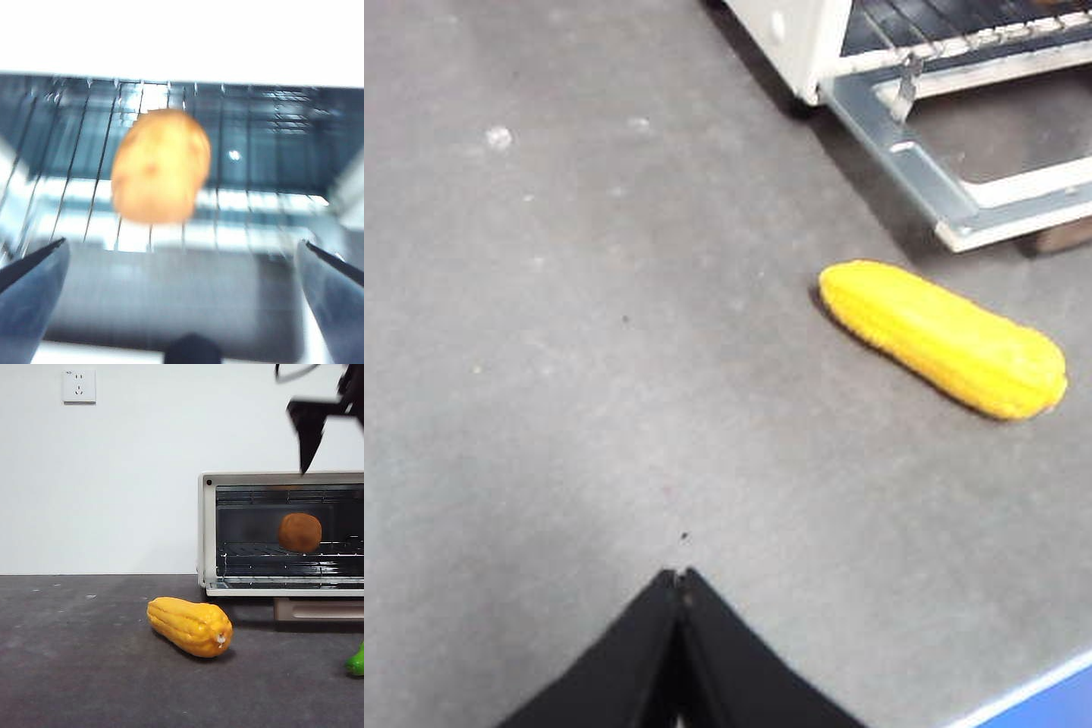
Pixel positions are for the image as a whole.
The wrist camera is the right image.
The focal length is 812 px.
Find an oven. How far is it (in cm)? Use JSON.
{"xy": [798, 28], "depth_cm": 50.0}
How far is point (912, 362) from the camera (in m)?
0.425
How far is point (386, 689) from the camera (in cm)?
33.3
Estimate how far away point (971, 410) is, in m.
0.427
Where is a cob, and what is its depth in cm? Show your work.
Location: (945, 333)
Opposite edges: (819, 284), (1061, 396)
Size in the image = √((1061 - 819)² + (396 - 284)²) = 267 px
Actual size ≈ 13.4 cm
Depth = focal length · actual size / size in the image = 812 · 13.4 / 267 = 40.8 cm
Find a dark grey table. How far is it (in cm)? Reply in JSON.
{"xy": [415, 359], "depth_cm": 42.5}
